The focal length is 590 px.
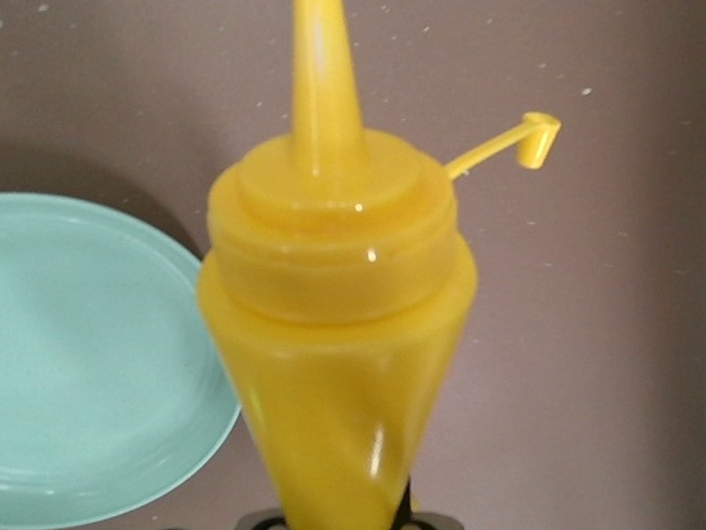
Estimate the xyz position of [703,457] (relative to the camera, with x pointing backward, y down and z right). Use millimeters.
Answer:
(-539, 187, 340)

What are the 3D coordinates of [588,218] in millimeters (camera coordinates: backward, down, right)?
(-383, -31, 157)

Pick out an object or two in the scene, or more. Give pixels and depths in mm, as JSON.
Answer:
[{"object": "bottle", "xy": [337, 303], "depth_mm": 95}, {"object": "mint-green plate", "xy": [46, 363], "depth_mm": 326}]

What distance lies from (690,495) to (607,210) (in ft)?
1.187

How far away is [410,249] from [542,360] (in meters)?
0.363

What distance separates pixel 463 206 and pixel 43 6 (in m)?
0.232

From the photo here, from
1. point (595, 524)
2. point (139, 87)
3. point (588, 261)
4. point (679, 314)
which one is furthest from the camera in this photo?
point (595, 524)

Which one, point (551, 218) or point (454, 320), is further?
point (551, 218)

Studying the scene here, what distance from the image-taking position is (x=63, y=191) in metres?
0.295

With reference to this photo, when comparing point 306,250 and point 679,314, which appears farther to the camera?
point 679,314

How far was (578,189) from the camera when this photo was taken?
372 millimetres

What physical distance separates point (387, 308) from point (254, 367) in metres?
0.024

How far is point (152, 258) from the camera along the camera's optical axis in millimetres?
310

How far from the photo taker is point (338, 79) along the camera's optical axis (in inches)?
3.73

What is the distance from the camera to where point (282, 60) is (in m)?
0.296

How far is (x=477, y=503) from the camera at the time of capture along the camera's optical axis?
476mm

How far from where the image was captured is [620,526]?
0.548 m

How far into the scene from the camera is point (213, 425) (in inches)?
13.81
